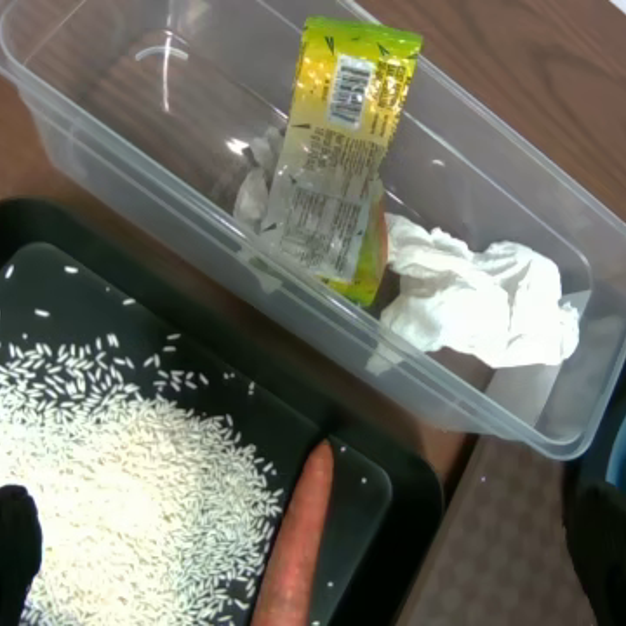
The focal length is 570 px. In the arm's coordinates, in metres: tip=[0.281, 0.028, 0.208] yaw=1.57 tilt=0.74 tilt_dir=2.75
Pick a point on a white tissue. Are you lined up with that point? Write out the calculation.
White tissue: at (475, 305)
Going straight down, the gripper lands at: (165, 461)
Gap right in the picture ~ 0.153 m
Gap up in the picture ~ 0.083 m
Picture right, in the arm's axes = (cos(yaw), sin(yaw)) = (cos(1.57), sin(1.57)) = (0.001, 1.000)
Picture up, in the arm's axes = (-sin(yaw), cos(yaw)) = (-1.000, 0.001)
Move = gap right * picture right + gap up * picture up = 0.153 * (0.001, 1.000) + 0.083 * (-1.000, 0.001) = (-0.083, 0.153) m
New position = tip + move = (0.281, 0.028) + (-0.083, 0.153) = (0.198, 0.181) m
Distance to move = sqrt((-0.083)**2 + 0.153**2) = 0.174 m
Lined up (within 0.02 m)? 0.174 >= 0.02, so no
